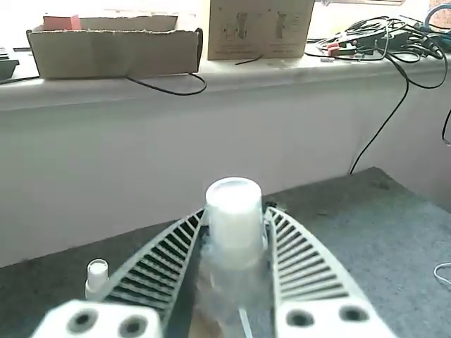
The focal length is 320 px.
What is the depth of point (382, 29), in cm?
64.4
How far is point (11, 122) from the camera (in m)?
0.39
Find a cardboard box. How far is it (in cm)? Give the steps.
Location: (139, 47)
Endpoints: (31, 50), (201, 45)
Apparent size = √((201 − 31)² + (50 − 45)²) = 170 px
Actual size ≈ 18.6 cm
Depth = focal length × actual size / apparent size = 320 × 18.6 / 170 = 35.0 cm
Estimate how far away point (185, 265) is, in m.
0.10
